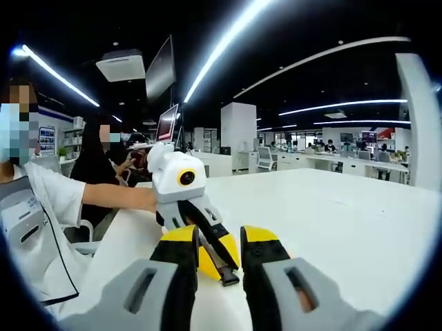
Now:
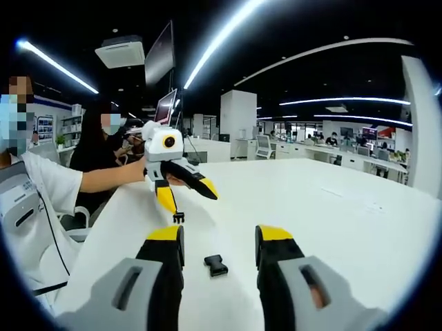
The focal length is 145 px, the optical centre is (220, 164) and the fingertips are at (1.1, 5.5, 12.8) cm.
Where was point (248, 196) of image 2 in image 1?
[253, 208]
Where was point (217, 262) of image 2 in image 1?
[229, 272]
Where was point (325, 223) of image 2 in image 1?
[329, 231]
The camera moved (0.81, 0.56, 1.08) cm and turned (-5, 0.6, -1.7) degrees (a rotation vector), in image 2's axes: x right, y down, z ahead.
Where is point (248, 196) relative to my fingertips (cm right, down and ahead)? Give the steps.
Match in image 1: (253, 208)
Lens distortion: small
Corrected for the turn = (253, 208) rotated by (5, -0.6, 1.7) degrees = (250, 195)
Shift in x = 250 - 248 = 2 px, too small to triangulate
Depth ≈ 34.1 cm
Right of the camera ≈ 6.9 cm
Down from the camera ≈ 7.8 cm
From the fingertips = (right, down, depth) - fingertips = (6.9, 7.8, 34.1) - (1.1, 5.5, 12.8) = (5.8, 2.3, 21.3) cm
Between the fingers? no
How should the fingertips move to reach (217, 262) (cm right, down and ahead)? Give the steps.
Match in image 1: (229, 272)
Lens distortion: too large to triangulate
Depth ≈ 13.3 cm
Right of the camera ≈ -0.3 cm
Down from the camera ≈ 10.8 cm
From the fingertips = (right, down, depth) - fingertips = (-0.3, 10.8, 13.3) - (1.1, 5.5, 12.8) = (-1.4, 5.3, 0.5) cm
Between the fingers? no
